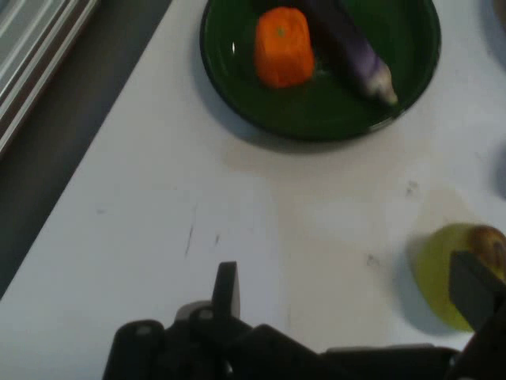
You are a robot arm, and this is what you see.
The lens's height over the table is 40.1 cm.
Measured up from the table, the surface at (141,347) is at 28.3 cm.
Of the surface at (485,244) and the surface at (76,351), the surface at (76,351) is lower.
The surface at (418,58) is 1.7 cm above the table.
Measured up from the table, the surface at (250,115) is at 3.1 cm.
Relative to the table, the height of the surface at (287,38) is 4.8 cm.
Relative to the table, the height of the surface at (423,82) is 2.9 cm.
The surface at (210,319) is 27.1 cm above the table.
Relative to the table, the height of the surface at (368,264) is 0.0 cm.
